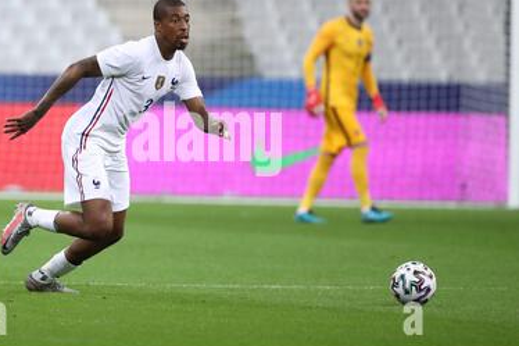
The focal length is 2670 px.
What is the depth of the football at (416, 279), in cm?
1625.0
